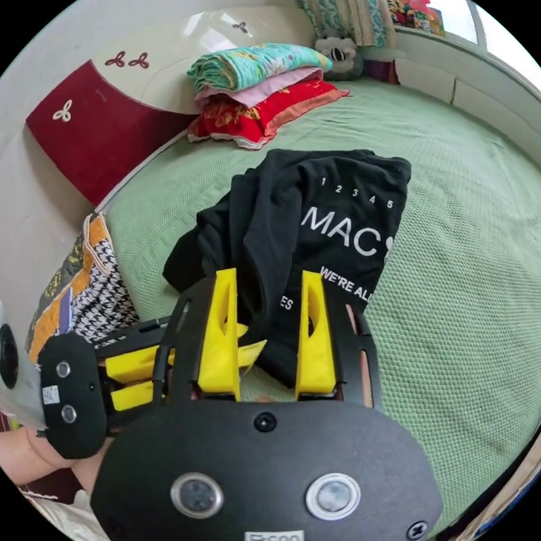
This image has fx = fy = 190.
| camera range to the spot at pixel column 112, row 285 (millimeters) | 428 |
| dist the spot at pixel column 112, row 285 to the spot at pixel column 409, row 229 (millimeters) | 697 |
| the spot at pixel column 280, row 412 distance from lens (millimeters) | 46 |
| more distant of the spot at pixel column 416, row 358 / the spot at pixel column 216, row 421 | spot at pixel column 416, row 358 |
